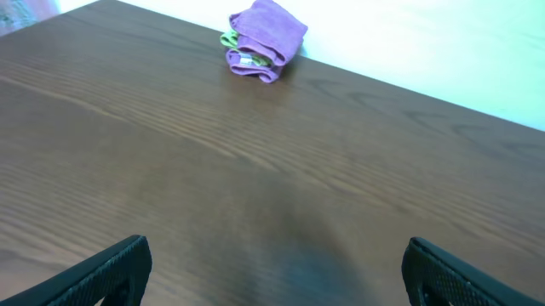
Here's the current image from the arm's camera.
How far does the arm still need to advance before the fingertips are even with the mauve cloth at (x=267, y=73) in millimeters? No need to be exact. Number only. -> 442
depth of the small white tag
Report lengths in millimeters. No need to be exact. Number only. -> 492
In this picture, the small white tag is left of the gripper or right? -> left
